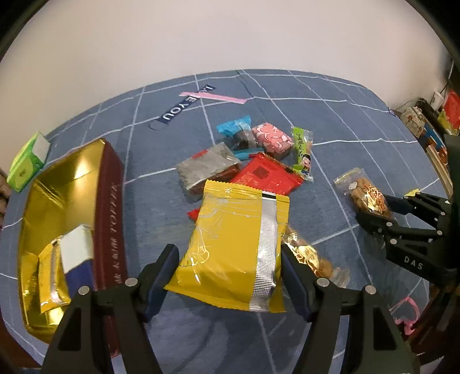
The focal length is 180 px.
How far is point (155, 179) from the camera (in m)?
0.200
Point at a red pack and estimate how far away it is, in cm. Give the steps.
Pixel: (264, 173)
Opposite edges: (244, 167), (303, 181)
Span in pixels = sqrt((303 - 244)**2 + (181 - 167)**2) = 61 px
Actual span ~ 6.7 cm
Distance from the camera = focal length * actual span / span in pixels = 180 * 6.7 / 61 = 19.8 cm
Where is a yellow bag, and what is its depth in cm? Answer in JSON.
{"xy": [230, 265], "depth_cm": 9.7}
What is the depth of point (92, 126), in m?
0.276
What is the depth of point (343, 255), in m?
0.148
